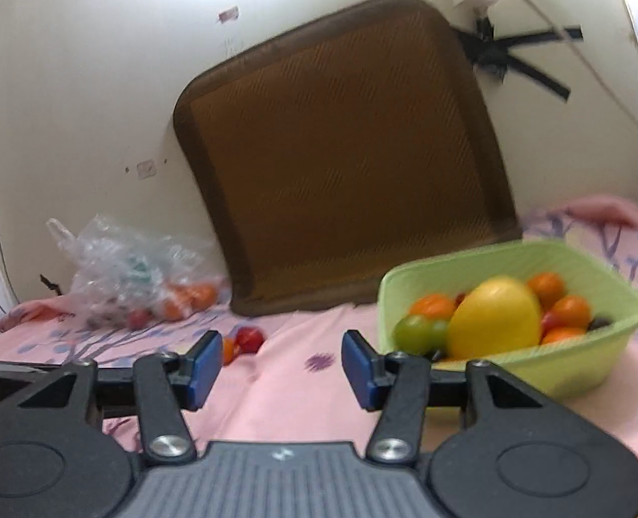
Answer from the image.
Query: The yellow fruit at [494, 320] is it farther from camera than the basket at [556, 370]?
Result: yes
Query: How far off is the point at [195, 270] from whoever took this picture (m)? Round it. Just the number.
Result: 0.53
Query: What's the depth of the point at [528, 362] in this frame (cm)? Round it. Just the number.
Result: 16
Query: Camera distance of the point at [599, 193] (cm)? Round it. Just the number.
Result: 40
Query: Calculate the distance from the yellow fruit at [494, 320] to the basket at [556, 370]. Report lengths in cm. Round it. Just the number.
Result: 5
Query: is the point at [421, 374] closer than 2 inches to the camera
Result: no
